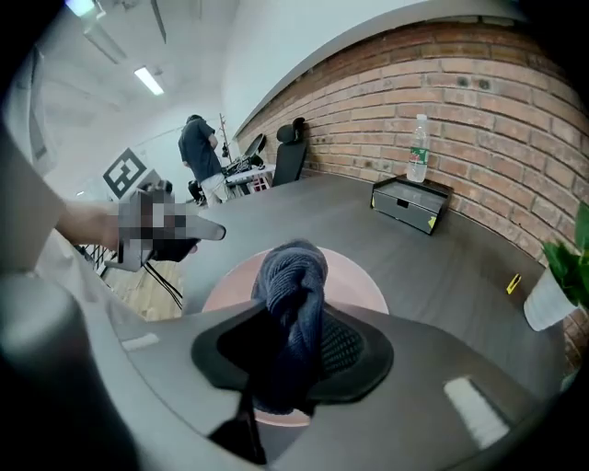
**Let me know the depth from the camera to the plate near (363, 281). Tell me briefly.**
It's about 0.183 m away.

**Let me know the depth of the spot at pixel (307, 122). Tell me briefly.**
It's about 0.829 m away.

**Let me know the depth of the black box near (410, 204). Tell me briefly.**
It's about 0.292 m away.

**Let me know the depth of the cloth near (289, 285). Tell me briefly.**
It's about 0.088 m away.

